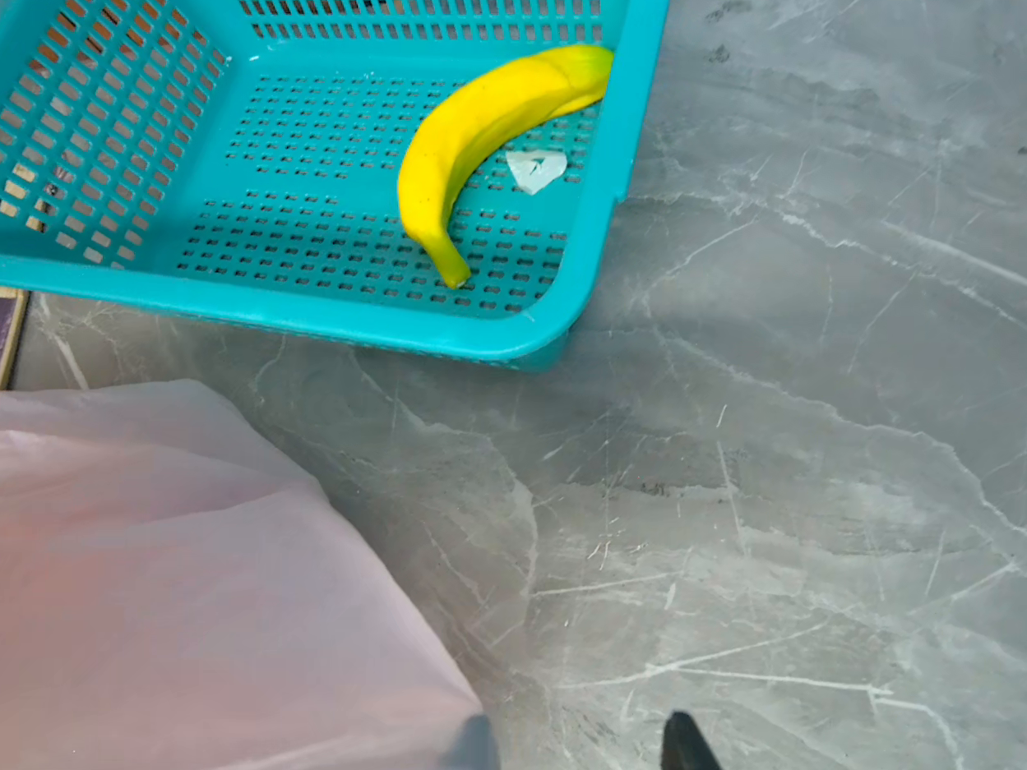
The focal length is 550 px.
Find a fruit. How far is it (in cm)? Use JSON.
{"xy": [551, 83], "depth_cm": 30.9}
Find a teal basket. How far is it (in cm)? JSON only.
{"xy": [183, 103], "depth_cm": 36.3}
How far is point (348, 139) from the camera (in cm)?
36.0
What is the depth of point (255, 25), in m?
0.379
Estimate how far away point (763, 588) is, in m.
0.246
